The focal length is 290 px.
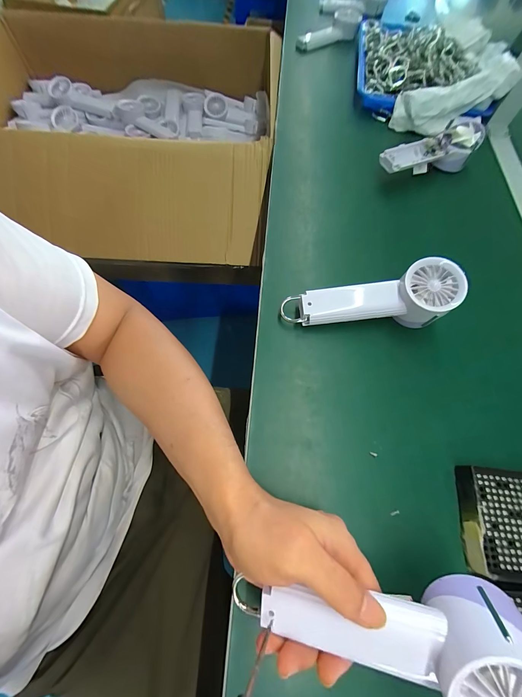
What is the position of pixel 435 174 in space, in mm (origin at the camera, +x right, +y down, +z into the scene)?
(290, -288, 474)

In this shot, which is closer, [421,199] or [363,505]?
[363,505]

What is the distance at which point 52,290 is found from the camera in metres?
0.240

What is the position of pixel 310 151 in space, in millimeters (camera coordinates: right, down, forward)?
(83, -333, 483)

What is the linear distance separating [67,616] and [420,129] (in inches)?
34.23

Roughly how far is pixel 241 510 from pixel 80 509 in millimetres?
197

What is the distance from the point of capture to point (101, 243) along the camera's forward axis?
66.4 cm

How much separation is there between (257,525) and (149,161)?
0.601 metres

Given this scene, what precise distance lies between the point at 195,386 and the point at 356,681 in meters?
0.278

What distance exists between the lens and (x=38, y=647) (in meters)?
0.305

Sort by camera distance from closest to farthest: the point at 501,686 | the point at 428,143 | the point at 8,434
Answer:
the point at 501,686 < the point at 8,434 < the point at 428,143

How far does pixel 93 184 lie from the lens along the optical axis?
56.4 cm

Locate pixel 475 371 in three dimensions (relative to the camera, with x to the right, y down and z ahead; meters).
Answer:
(0.255, 0.027, 0.340)

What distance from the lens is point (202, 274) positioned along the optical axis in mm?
759

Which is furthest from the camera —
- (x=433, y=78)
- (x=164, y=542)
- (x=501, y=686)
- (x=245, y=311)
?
(x=245, y=311)

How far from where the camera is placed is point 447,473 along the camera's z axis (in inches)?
11.24

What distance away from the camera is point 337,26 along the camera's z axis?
0.643m

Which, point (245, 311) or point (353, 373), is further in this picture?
point (245, 311)

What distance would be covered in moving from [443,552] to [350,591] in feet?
0.443

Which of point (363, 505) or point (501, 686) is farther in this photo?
point (363, 505)

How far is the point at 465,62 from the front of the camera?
1.761ft

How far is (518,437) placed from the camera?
1.008ft

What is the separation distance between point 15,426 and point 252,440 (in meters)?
0.199
